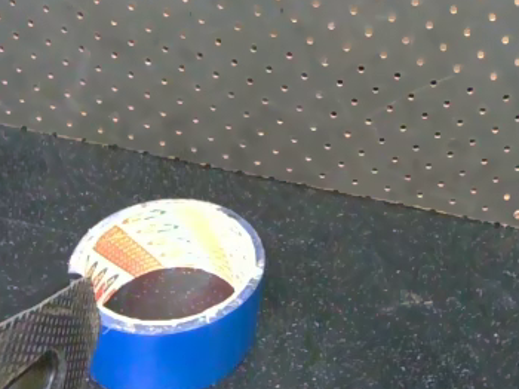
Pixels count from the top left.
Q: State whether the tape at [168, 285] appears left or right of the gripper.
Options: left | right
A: left
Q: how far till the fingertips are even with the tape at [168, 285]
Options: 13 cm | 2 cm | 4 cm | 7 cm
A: 13 cm
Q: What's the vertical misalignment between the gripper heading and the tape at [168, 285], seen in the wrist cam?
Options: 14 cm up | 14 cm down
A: 14 cm down
